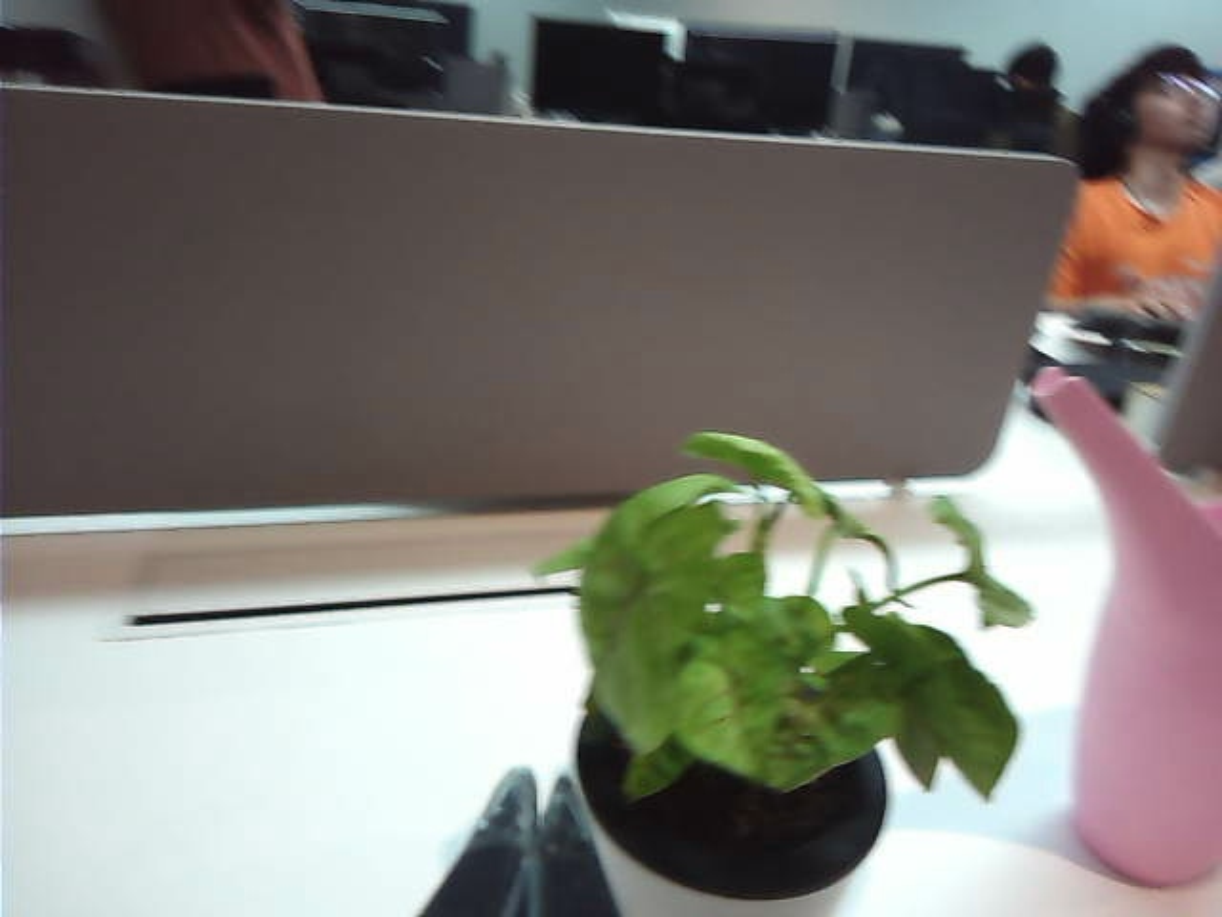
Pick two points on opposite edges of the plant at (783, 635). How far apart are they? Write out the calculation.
True span ≈ 12.6 cm
Edge pixels: (783, 453), (783, 789)
Span in pixels = 789 − 453 = 336 px
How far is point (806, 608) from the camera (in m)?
0.319
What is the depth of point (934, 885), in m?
0.472
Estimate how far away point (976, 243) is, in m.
0.783
